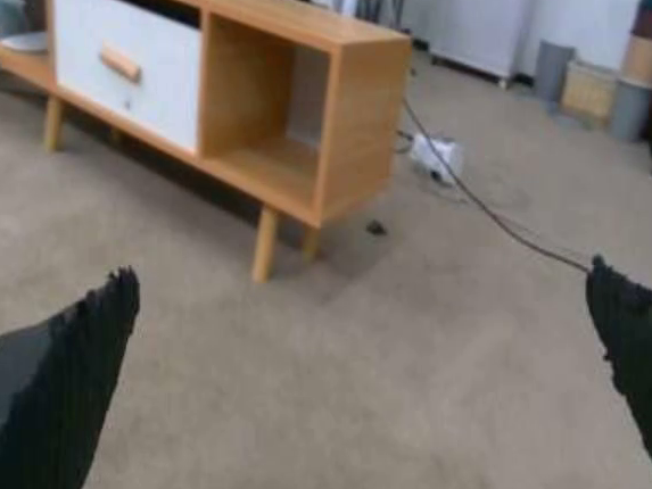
**Question:** What distance is the surface at (x=521, y=379) from the camera at? Report lengths in centimetres. Answer in JSON.
**Answer:** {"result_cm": 105.4}

**Question:** Which object, the surface at (x=198, y=455) or the surface at (x=561, y=348), has more distance to the camera? Answer in JSON.
**Answer:** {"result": "surface at (x=561, y=348)"}

**Question:** What is the Euclidean distance between the surface at (x=149, y=417) and the surface at (x=561, y=348)? Report lengths in centimetres. Answer in JSON.
**Answer:** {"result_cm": 84.3}

**Question:** Am I right that the surface at (x=167, y=5) is closer to the camera than the surface at (x=149, y=417), or not? Answer in JSON.
**Answer:** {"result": false}

**Question:** What depth does the camera see the surface at (x=547, y=481) at? Report lengths in centimetres. Answer in JSON.
**Answer:** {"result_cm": 84.7}

**Question:** is the camera less than 200 cm away from the surface at (x=124, y=94)
Answer in JSON.
**Answer:** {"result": true}

